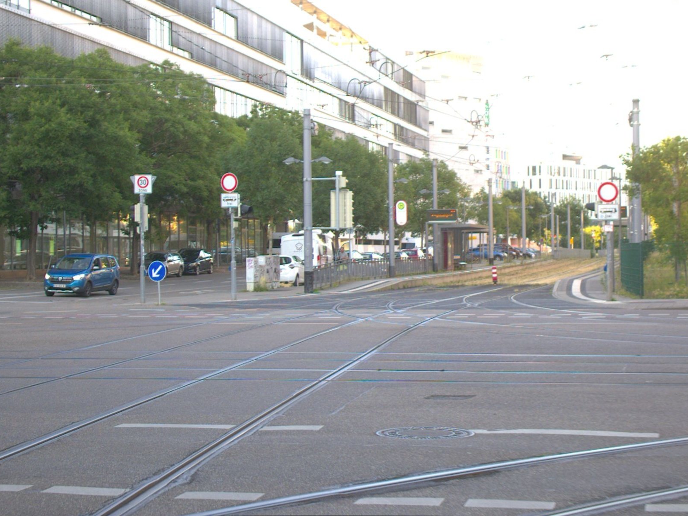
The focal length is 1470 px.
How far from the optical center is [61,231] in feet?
225

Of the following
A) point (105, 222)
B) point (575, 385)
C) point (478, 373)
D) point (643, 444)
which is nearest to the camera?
point (643, 444)

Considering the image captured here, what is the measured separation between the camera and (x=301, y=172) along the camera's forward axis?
6339cm

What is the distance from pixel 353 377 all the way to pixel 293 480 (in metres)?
8.79

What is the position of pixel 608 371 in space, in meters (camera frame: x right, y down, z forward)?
(3.50, 1.50, 19.61)

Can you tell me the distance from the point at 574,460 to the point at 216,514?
11.1ft

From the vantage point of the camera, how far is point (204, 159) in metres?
78.9

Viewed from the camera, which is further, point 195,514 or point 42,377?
point 42,377

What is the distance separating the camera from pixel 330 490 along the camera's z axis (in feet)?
31.6

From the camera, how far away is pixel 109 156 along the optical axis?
6697 centimetres

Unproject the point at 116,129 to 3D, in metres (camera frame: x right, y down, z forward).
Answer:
(-9.82, -5.53, 63.51)

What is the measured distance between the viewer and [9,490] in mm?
9877

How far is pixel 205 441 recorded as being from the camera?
12147mm

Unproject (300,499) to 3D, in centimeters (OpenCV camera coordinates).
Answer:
(-27, 151, 927)

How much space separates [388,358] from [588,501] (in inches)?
514

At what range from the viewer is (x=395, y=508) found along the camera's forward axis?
29.7 ft

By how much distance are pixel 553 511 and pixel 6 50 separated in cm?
6635

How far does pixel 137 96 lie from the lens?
65626 mm

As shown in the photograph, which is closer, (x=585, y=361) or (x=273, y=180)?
(x=585, y=361)

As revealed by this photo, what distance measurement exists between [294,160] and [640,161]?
20100 millimetres

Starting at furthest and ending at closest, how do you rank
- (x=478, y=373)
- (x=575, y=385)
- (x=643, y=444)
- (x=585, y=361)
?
(x=585, y=361)
(x=478, y=373)
(x=575, y=385)
(x=643, y=444)

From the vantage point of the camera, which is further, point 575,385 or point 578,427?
point 575,385

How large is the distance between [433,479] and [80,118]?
174ft
